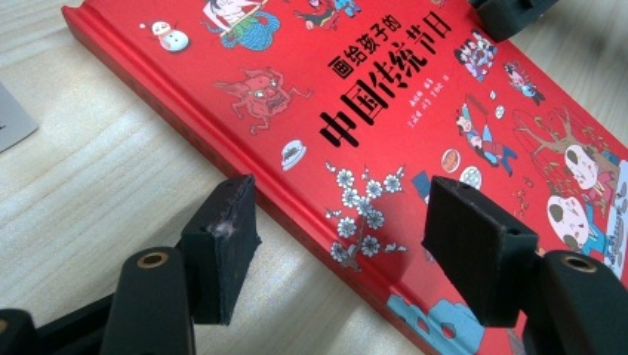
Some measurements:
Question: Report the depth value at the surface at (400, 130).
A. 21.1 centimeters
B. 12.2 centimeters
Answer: B

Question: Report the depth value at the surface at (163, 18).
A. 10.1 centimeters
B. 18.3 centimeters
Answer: A

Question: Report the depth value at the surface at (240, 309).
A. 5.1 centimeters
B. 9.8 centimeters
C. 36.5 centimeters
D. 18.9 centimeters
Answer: B

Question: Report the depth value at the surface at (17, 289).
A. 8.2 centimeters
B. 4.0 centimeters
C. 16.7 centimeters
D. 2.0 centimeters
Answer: A

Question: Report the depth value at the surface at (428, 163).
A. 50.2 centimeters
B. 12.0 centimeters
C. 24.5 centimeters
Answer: B

